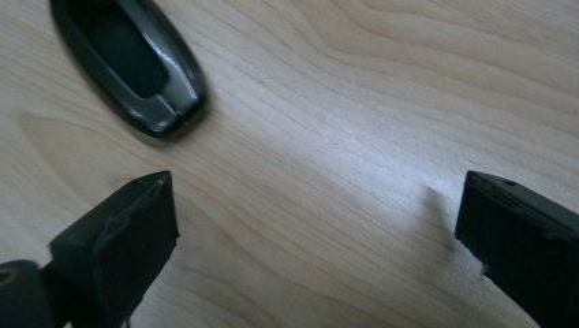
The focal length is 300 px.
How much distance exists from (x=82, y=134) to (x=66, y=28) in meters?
0.04

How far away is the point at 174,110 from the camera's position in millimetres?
109

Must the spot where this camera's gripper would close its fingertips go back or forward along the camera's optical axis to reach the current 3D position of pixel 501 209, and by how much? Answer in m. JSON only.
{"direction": "back", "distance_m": 0.043}

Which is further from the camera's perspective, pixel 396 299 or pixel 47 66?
pixel 47 66

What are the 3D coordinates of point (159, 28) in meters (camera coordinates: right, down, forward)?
(-0.050, -0.052, 0.113)

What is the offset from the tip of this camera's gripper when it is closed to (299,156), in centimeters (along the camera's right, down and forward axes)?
(-0.5, -0.9, 0.2)

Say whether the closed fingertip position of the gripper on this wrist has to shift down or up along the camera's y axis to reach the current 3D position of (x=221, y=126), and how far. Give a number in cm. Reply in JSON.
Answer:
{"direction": "up", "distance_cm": 2.2}

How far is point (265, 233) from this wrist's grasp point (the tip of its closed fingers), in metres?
0.03

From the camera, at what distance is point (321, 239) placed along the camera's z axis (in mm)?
107

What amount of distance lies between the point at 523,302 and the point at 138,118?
126 mm

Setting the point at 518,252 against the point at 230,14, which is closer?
the point at 518,252

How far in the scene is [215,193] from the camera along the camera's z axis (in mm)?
115

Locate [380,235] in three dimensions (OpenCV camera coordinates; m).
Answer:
(0.033, 0.026, 0.106)

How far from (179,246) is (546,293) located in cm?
10.7

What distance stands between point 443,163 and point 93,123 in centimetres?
14.2

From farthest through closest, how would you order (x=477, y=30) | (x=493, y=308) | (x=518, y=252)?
1. (x=477, y=30)
2. (x=493, y=308)
3. (x=518, y=252)

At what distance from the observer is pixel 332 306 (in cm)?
10.2

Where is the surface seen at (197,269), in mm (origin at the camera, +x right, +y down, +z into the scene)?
(-34, 39, 109)

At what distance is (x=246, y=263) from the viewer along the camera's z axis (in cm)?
10.8

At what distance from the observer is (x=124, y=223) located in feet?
0.20

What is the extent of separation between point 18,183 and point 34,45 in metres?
0.07

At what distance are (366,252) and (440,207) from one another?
0.03m

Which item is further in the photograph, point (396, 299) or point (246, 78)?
point (246, 78)

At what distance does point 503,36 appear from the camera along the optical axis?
118 mm

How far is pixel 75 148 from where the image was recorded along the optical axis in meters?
0.12

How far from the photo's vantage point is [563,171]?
0.10 m

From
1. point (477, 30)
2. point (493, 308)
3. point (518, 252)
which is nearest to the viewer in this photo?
point (518, 252)
